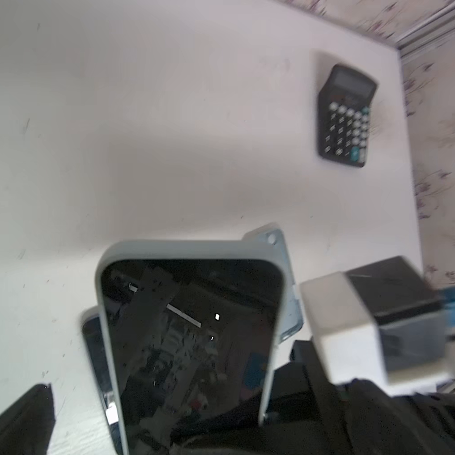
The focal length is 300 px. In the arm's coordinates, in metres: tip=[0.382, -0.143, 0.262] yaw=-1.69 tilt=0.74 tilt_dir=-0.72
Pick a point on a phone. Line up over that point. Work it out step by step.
Phone: pixel (189, 299)
Going straight down, the gripper lands at: (151, 361)
Offset right in the image ≈ 0.007 m
Offset up in the image ≈ 0.027 m
Image right, in the arm's axes = (cos(yaw), sin(yaw)) = (cos(-1.69), sin(-1.69)) = (-0.119, -0.993)
Image up, in the arm's axes = (-sin(yaw), cos(yaw)) = (0.993, -0.119)
Move = offset right × image right + offset up × image up = 0.007 × (-0.119, -0.993) + 0.027 × (0.993, -0.119) = (0.026, -0.010) m
New position = tip + move = (0.382, -0.143) + (0.026, -0.010) = (0.408, -0.153) m
Distance to move = √(0.026² + (-0.010)²) = 0.028 m
Lined up already (within 0.02 m)? 0.028 ≥ 0.02, so no
